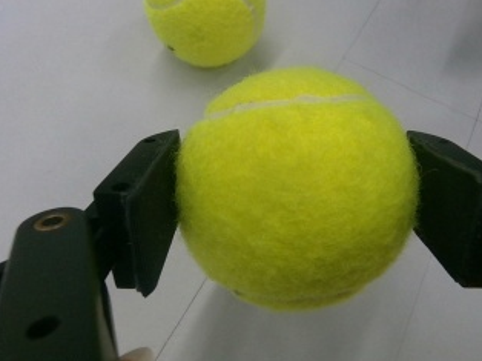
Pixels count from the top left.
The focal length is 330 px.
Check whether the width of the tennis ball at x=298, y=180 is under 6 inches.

yes

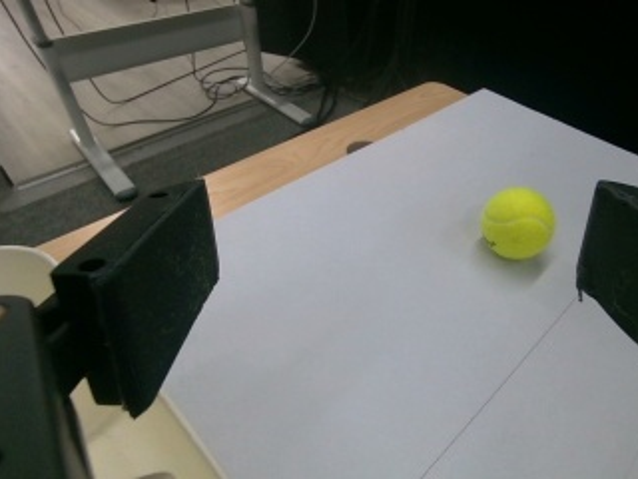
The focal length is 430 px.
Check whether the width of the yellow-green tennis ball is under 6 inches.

yes

